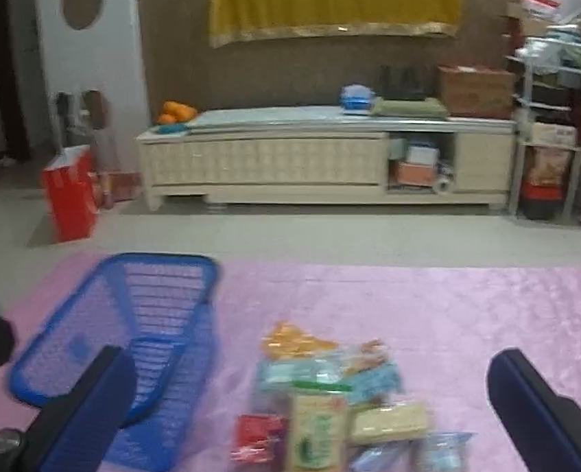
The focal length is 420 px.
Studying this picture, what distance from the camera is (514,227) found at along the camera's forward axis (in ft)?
5.364

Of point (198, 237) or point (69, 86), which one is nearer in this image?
point (198, 237)

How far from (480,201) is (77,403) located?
1.912 metres

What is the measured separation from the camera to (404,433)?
14.81 inches

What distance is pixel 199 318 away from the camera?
1.425ft

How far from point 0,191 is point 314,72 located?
95.95 inches

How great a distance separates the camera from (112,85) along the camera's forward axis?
2.074 metres

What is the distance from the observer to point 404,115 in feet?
5.476

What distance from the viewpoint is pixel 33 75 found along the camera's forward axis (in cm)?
296.7

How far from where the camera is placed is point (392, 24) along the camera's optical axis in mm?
1701

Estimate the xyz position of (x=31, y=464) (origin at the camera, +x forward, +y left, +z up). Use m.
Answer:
(0.064, 0.054, -0.047)

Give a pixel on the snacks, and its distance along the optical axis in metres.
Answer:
(332,422), 0.383 metres

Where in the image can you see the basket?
(133, 346)

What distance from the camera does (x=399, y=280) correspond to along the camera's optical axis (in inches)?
26.25

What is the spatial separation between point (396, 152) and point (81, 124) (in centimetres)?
169.9

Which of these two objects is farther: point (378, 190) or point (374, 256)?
point (378, 190)

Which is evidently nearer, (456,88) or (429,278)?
(429,278)

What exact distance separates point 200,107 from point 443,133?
49.00 inches

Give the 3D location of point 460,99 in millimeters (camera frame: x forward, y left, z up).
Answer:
(1627, -726, 588)
